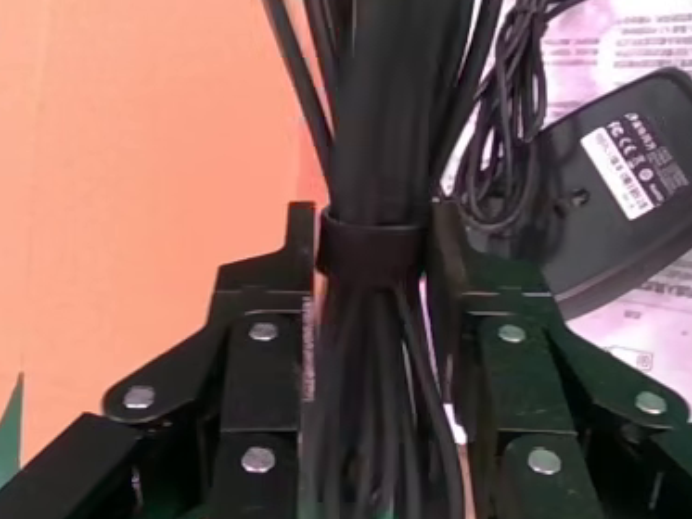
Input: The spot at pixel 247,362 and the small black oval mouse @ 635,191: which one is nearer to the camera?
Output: The closer one is the spot at pixel 247,362.
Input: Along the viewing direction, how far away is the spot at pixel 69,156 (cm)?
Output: It's 45.7 cm away.
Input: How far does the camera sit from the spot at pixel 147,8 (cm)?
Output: Estimated at 41.2 cm.
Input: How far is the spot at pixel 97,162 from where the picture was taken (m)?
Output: Maybe 0.441 m.
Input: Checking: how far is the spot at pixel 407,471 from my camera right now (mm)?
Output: The depth is 158 mm.
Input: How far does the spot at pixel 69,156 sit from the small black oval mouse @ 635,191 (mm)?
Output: They're about 325 mm apart.
